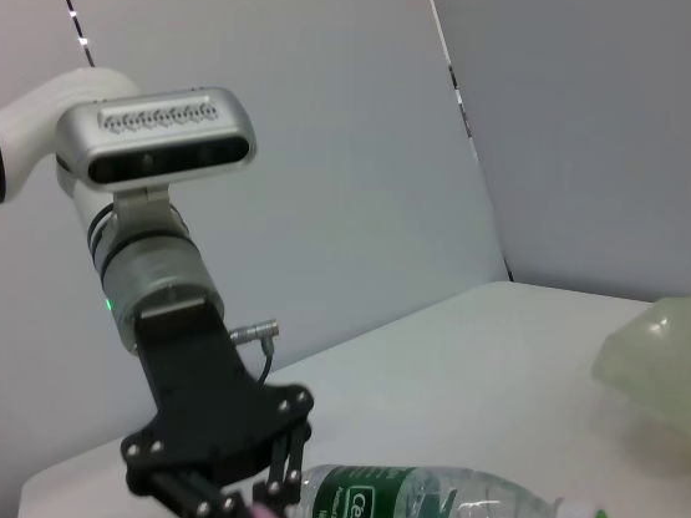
Query: How much distance separates the camera from the surface at column 512, row 192?
Result: 0.902 metres.
Query: Which of these two is further from the camera: the surface at column 492, row 274, the surface at column 72, row 308?
Result: The surface at column 492, row 274.
Query: Please report the distance between the lens and the surface at column 198, row 461.
Result: 0.342 metres.
